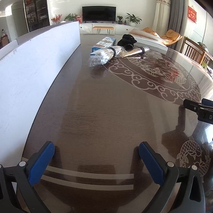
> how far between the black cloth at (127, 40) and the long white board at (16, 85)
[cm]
33.5cm
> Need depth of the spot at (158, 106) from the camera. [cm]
15.7cm
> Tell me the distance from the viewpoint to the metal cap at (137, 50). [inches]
10.8in
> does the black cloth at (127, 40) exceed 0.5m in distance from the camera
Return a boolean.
False
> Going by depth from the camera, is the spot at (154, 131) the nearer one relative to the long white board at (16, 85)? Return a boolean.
False
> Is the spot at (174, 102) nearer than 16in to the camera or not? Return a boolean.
True
